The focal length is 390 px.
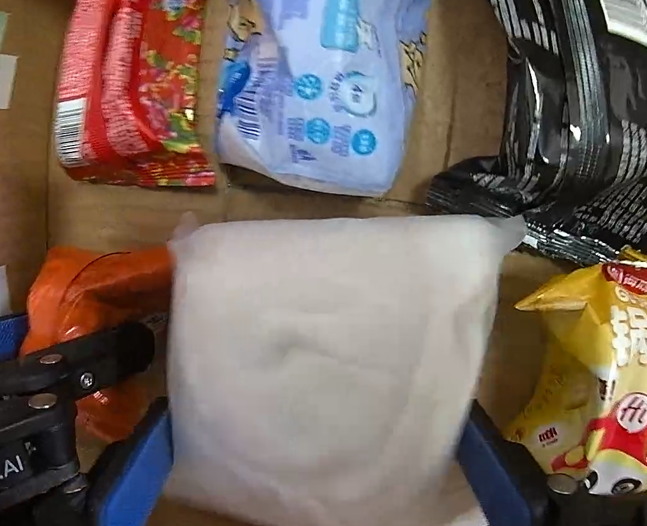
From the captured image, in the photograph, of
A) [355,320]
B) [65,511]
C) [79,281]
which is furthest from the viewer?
[79,281]

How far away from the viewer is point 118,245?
0.133m

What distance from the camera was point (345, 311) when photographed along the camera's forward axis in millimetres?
92

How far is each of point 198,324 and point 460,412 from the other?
0.073 m

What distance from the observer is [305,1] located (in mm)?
97

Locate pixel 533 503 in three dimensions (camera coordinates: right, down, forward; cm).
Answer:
(4.4, 4.8, 5.9)

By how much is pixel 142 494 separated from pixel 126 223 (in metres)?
0.096

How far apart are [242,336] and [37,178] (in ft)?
0.441

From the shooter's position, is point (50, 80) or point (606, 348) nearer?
point (606, 348)

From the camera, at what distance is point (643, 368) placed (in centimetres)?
8.8

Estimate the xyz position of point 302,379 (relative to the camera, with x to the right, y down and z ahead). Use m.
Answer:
(-0.005, 0.029, 0.093)

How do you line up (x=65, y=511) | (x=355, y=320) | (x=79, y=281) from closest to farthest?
(x=65, y=511) < (x=355, y=320) < (x=79, y=281)

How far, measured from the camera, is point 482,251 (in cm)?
9.3

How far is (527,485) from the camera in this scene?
65 mm

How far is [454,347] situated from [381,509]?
5.4 cm

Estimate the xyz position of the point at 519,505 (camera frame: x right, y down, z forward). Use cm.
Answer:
(4.2, 4.9, 6.2)

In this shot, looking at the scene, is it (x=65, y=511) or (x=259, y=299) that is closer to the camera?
(x=65, y=511)

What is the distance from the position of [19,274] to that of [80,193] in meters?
0.052

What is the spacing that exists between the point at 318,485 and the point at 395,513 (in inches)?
1.09

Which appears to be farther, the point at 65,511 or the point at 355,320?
the point at 355,320

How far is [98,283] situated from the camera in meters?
0.112

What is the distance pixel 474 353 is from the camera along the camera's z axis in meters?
0.094

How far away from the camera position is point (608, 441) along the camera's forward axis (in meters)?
0.094
